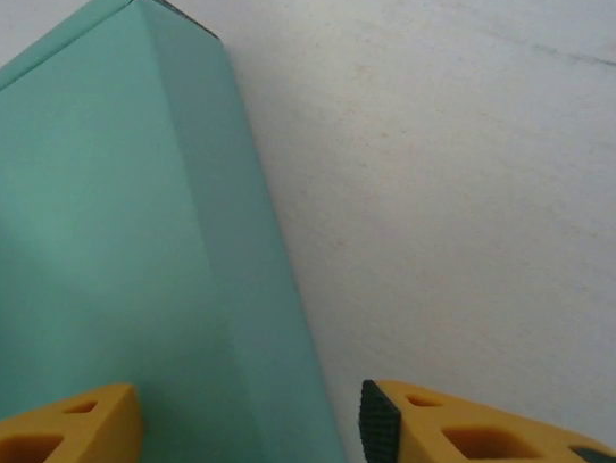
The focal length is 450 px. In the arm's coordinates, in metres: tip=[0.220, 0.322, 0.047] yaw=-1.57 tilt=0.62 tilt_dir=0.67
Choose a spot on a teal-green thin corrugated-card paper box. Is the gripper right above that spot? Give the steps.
Teal-green thin corrugated-card paper box: pixel (86, 233)
Going straight down, the gripper lands at: (259, 407)
Gap right in the picture: about -0.037 m
Gap up in the picture: about 0.037 m
Picture right, in the arm's axes = (cos(yaw), sin(yaw)) = (cos(-1.57), sin(-1.57)) = (0.001, -1.000)
Picture up, in the arm's axes = (-sin(yaw), cos(yaw)) = (1.000, 0.001)
Move = gap right * picture right + gap up * picture up = -0.037 * (0.001, -1.000) + 0.037 * (1.000, 0.001) = (0.037, 0.037) m
Target = tip + move = (0.220, 0.322) + (0.037, 0.037) = (0.257, 0.359) m
Length of the move = sqrt(0.037^2 + 0.037^2) = 0.052 m
Lined up (within 0.02 m)? 0.052 >= 0.02, so no
